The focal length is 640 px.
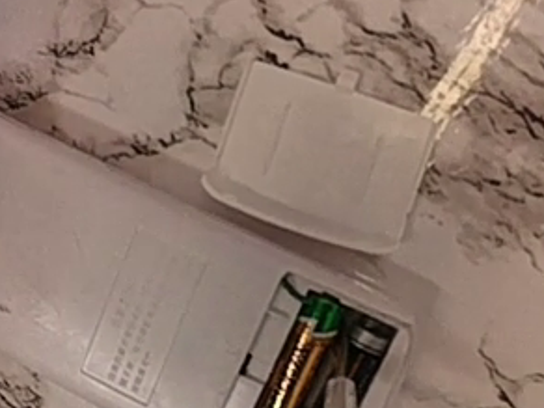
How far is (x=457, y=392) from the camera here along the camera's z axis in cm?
15.0

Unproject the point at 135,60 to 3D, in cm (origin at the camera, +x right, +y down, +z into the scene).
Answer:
(-3.5, -3.7, 16.0)

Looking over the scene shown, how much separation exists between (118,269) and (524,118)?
0.103 meters

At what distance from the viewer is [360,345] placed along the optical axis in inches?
5.54

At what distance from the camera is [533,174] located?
0.483ft

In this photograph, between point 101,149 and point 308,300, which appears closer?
point 308,300

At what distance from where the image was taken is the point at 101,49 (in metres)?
0.162

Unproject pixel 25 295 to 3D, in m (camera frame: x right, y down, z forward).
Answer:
(-0.059, 0.021, 0.145)

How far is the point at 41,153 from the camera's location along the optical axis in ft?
0.480

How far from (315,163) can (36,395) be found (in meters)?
0.099

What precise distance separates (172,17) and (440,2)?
2.66 inches

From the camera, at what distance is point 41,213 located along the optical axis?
0.145 metres

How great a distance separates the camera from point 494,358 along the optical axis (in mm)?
149

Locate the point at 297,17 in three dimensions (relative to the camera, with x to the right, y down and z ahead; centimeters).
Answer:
(0.6, -4.6, 15.5)

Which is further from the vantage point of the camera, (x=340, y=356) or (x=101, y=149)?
(x=101, y=149)

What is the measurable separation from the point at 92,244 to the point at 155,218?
0.016 metres

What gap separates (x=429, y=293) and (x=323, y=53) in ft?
0.210

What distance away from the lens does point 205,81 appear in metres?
0.158

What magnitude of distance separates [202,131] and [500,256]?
0.260ft

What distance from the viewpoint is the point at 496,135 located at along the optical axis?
5.85 inches
